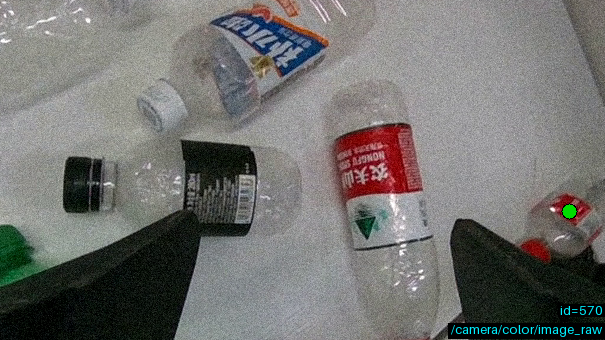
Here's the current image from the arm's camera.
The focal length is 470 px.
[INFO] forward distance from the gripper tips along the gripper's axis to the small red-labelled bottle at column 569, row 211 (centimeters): 21
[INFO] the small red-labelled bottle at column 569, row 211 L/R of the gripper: right
